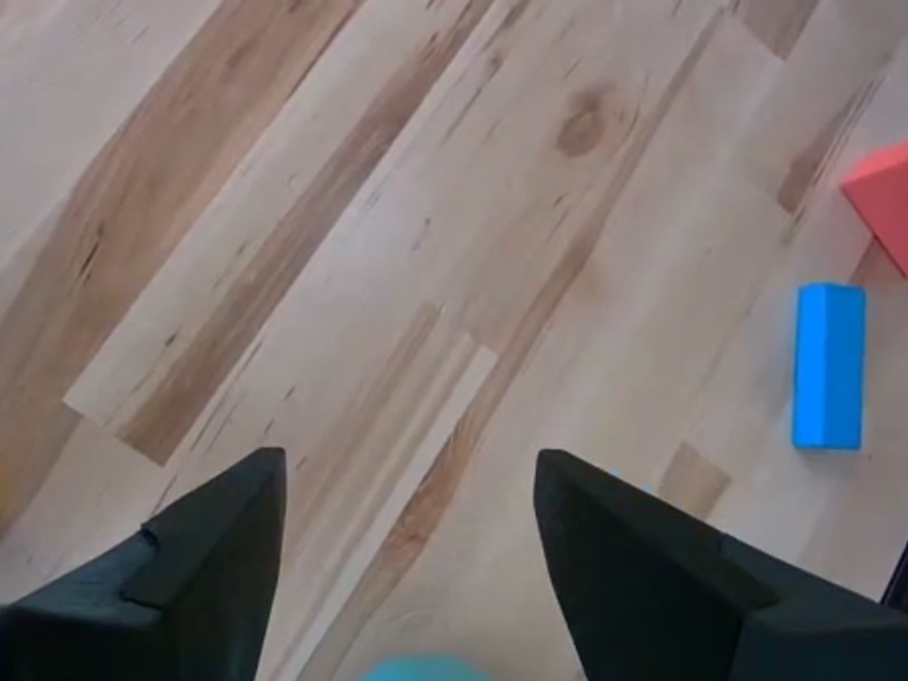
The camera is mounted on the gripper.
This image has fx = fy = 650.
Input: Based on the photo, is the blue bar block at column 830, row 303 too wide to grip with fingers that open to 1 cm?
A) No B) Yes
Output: B
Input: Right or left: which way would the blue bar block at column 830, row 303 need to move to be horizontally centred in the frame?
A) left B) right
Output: A
